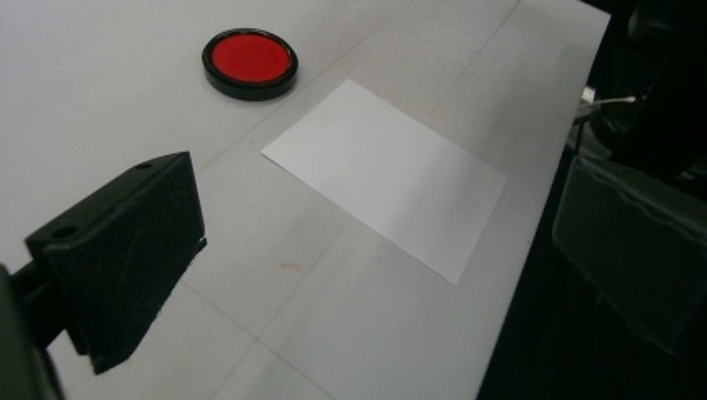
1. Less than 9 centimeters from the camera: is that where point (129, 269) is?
yes
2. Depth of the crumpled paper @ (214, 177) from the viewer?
not visible
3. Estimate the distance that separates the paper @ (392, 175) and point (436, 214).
approximately 4.0 centimeters
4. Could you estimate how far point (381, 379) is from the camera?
approximately 18.0 centimeters
